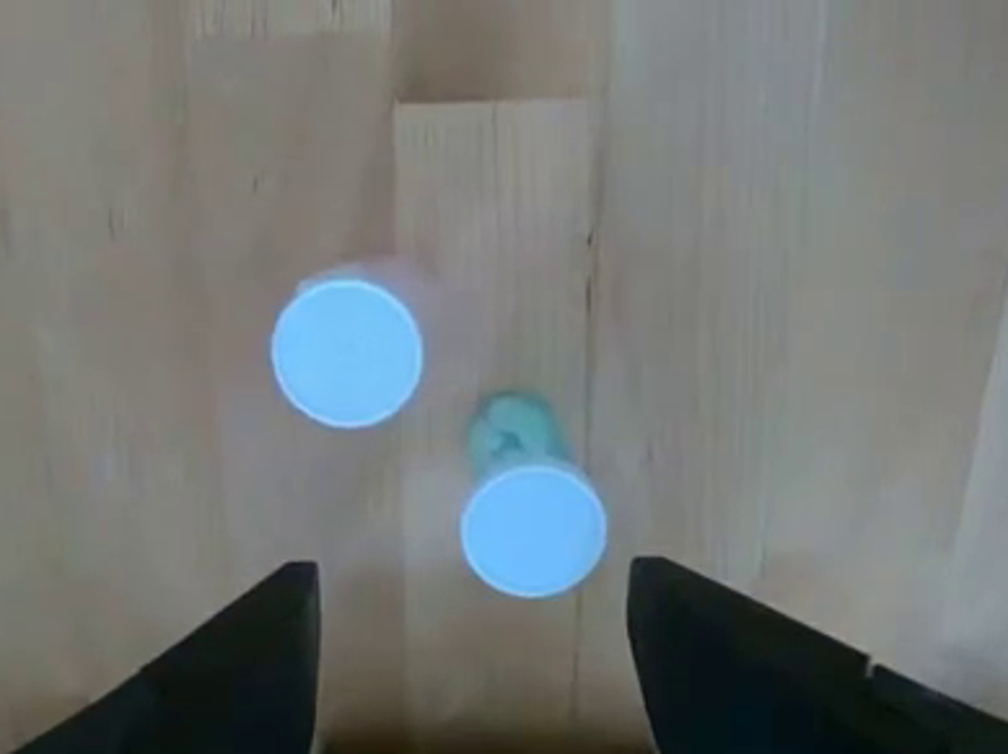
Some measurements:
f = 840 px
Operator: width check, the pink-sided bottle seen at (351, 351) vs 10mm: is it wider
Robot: yes
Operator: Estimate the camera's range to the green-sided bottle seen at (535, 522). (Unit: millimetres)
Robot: 149
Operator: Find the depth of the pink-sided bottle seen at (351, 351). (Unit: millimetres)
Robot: 143
